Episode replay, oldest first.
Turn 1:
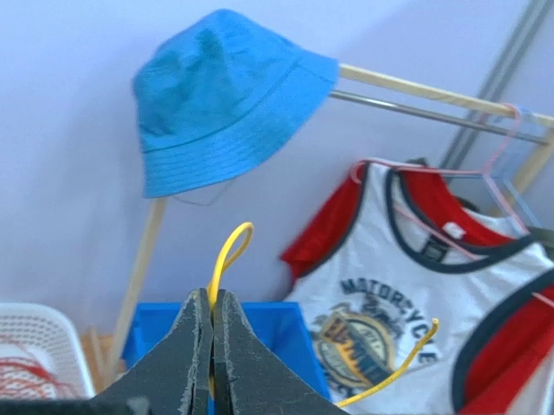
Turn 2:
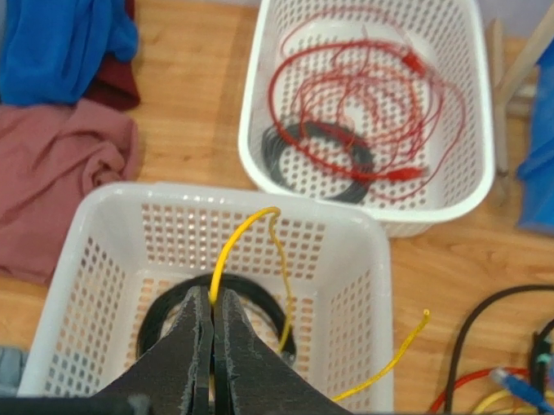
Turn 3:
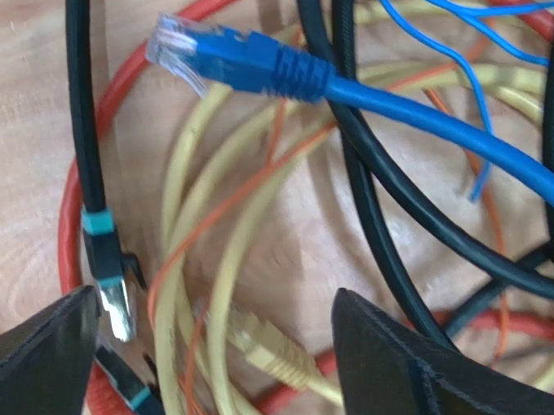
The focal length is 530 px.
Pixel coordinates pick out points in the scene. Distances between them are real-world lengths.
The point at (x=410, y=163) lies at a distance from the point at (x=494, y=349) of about 0.07 metres.
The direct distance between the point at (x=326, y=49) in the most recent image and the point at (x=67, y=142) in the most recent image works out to 0.08 metres.
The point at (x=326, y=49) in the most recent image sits 0.14 metres from the camera.
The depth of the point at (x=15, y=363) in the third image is 0.08 metres.
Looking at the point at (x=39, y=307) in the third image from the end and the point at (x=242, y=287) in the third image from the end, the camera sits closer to the point at (x=39, y=307) in the third image from the end.
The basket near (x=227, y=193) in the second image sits 0.46 metres from the camera.
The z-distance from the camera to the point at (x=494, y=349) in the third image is 0.19 metres.
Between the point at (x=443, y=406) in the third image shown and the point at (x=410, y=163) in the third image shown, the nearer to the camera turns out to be the point at (x=443, y=406) in the third image shown.
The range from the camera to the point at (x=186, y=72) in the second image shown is 0.67 metres.
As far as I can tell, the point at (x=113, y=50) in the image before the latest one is 0.62 metres from the camera.
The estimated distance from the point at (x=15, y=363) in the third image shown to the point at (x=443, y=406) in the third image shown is 0.07 metres.
